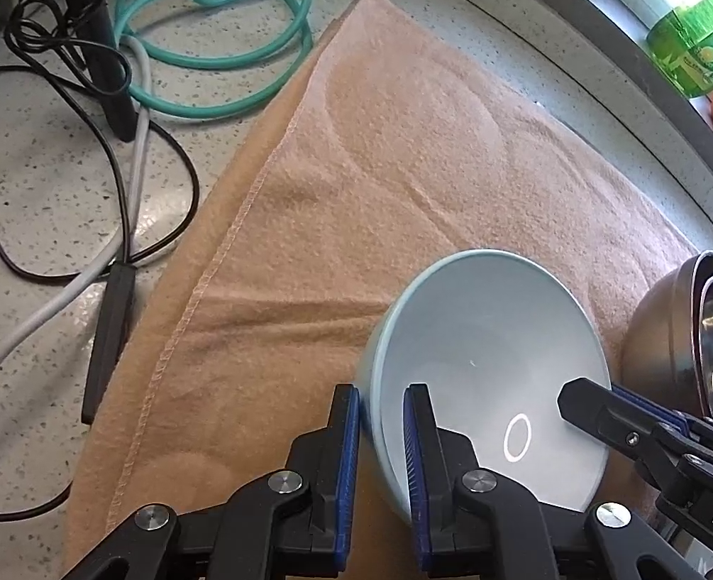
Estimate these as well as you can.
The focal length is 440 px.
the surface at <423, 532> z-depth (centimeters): 7.0
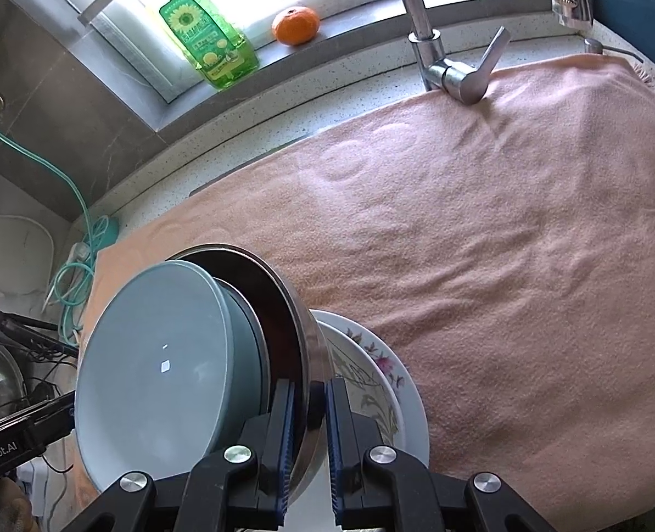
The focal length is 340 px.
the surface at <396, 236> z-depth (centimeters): 27.8
